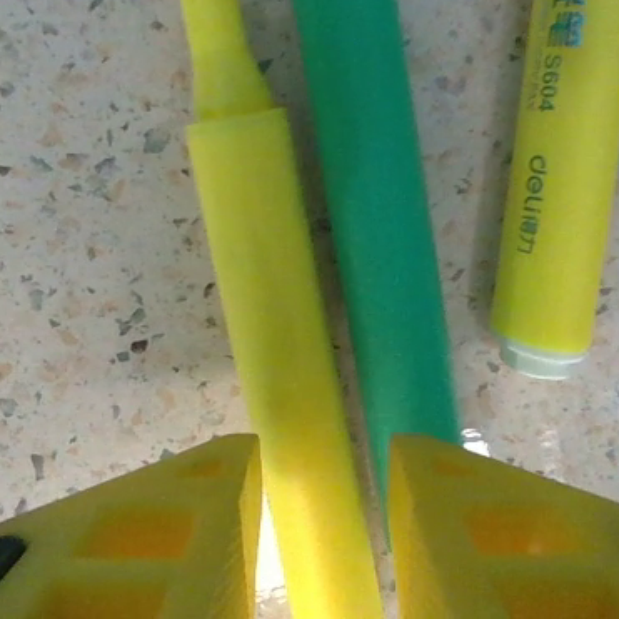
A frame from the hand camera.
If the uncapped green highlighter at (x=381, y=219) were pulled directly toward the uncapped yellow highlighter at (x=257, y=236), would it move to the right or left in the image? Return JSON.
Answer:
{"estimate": "left"}
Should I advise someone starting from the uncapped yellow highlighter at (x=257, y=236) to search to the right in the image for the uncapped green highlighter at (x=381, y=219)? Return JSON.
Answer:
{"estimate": "yes"}
